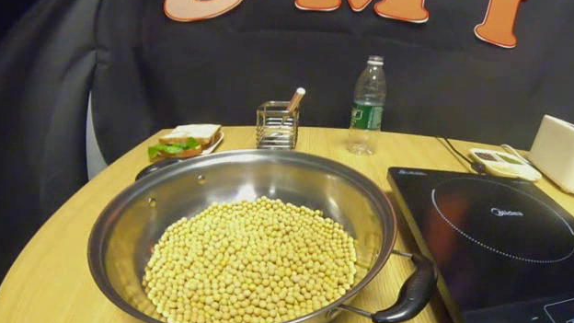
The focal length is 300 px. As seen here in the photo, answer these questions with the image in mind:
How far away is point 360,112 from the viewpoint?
0.571 m

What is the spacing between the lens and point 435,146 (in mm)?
689

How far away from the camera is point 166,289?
9.15 inches

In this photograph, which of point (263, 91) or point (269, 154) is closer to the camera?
point (269, 154)

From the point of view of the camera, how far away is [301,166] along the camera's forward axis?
36.0 cm

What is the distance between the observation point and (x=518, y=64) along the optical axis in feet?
2.219

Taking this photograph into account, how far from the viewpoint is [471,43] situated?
0.690 metres

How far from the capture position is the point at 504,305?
0.156 meters

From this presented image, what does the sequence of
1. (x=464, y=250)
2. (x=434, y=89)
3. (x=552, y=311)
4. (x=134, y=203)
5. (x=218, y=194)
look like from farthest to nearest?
(x=434, y=89) → (x=218, y=194) → (x=134, y=203) → (x=464, y=250) → (x=552, y=311)

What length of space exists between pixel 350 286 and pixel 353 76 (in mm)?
719

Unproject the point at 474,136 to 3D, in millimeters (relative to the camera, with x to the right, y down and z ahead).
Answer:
(587, -119, 813)

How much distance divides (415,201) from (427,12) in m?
0.694

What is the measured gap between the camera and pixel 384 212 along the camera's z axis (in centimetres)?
24.7

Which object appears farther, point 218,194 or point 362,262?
point 218,194

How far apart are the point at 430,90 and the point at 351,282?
0.756m

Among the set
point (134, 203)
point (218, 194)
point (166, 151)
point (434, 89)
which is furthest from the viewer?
point (434, 89)

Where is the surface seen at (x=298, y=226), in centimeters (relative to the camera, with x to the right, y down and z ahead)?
(1.1, 8.0, 31.2)

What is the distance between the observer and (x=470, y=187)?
0.352 meters

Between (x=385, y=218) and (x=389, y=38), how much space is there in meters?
0.703

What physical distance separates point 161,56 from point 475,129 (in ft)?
3.387

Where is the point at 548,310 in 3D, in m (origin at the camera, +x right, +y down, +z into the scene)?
(0.208, 0.132, 0.137)

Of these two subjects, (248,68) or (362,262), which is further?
(248,68)

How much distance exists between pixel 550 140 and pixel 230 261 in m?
0.735
